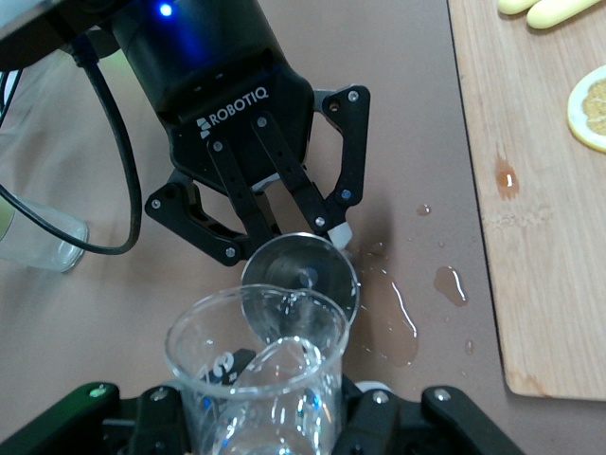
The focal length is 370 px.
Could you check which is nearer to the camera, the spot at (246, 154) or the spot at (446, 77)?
The spot at (246, 154)

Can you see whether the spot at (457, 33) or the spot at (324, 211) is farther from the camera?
The spot at (457, 33)

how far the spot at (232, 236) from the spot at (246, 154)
~1.8 inches

